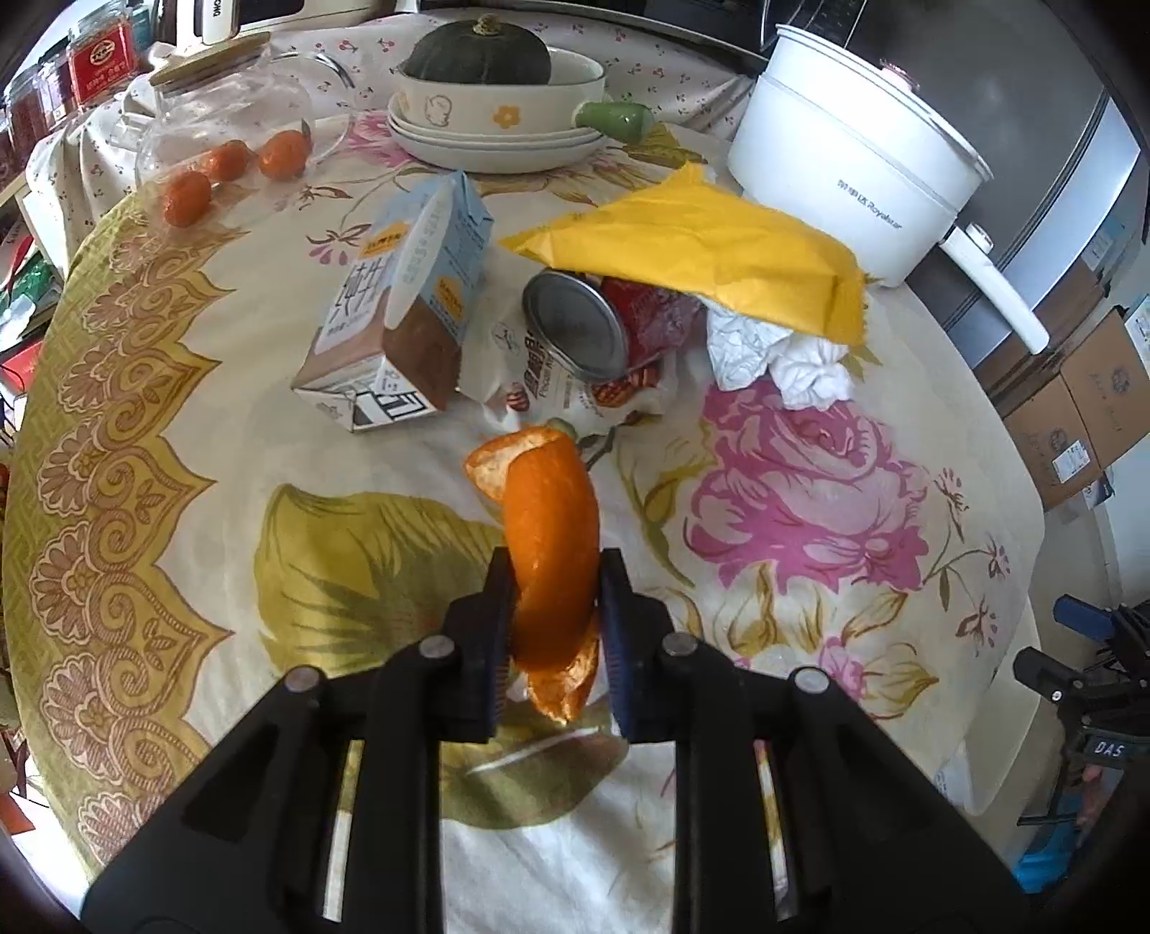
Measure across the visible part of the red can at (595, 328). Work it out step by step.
Physical size ≈ 6.5 cm
Edge pixels: (525, 316), (681, 344)
Size in the image = sqrt((681 - 525)^2 + (344 - 316)^2) = 158 px
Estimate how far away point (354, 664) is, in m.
0.12
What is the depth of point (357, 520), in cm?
14.3
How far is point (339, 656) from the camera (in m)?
0.12
